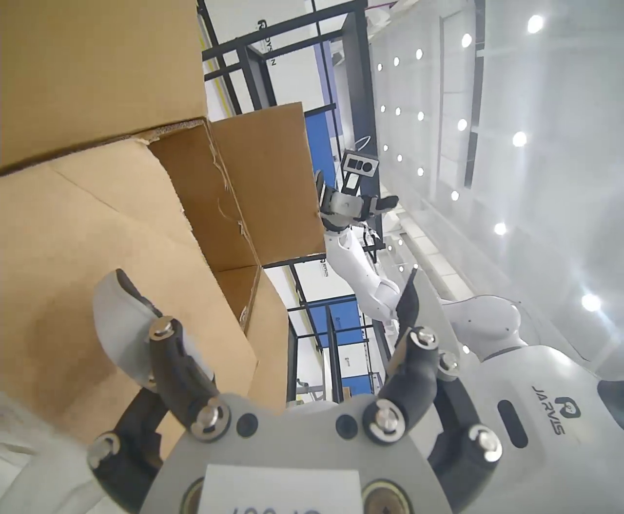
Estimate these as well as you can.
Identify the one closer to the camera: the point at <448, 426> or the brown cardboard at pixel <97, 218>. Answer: I'd say the point at <448, 426>.
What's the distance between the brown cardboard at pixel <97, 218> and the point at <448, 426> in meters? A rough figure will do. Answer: Best guess: 0.2 meters.
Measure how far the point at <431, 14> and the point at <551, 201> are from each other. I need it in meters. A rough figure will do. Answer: Approximately 3.9 meters.
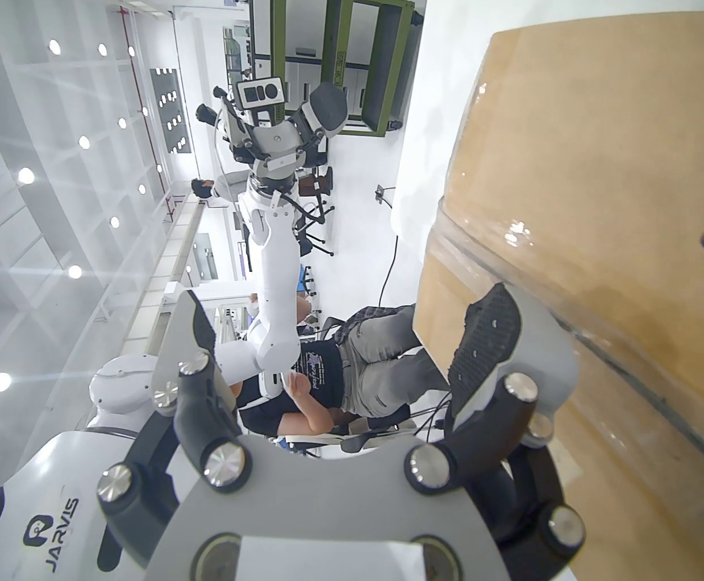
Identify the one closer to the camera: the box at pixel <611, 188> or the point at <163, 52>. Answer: I'd say the box at pixel <611, 188>.
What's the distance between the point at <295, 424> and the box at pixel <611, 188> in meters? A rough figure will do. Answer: Best guess: 1.0 meters.
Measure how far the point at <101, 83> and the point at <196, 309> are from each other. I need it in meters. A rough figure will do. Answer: Approximately 7.2 meters.
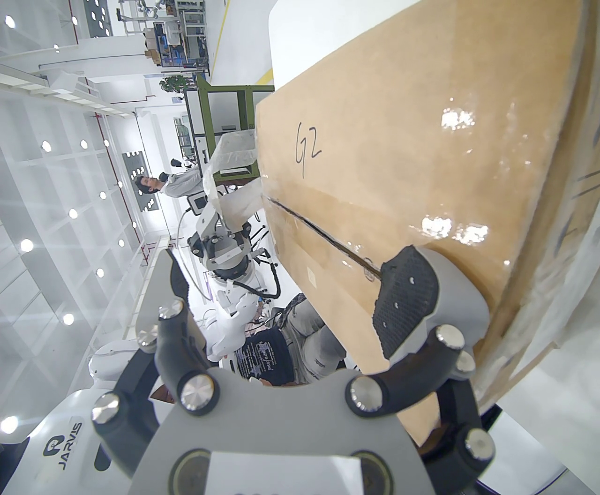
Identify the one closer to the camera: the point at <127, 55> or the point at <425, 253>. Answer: I'd say the point at <425, 253>.
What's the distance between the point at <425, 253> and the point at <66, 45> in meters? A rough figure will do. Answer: Best guess: 8.2 meters.
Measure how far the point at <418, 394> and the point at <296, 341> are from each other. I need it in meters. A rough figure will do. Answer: Approximately 1.1 meters.
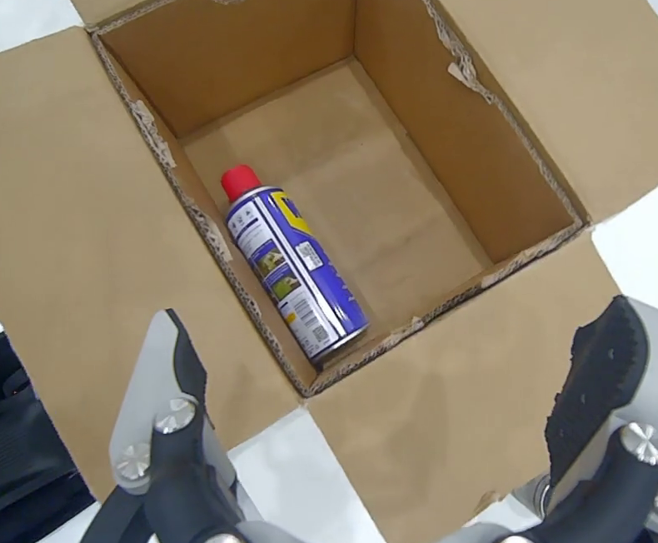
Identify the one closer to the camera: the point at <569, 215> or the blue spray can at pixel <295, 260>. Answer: I'd say the point at <569, 215>.
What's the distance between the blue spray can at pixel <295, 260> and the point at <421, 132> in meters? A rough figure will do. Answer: Best guess: 0.2 meters.
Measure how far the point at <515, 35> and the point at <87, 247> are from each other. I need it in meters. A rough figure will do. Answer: Approximately 0.3 meters.
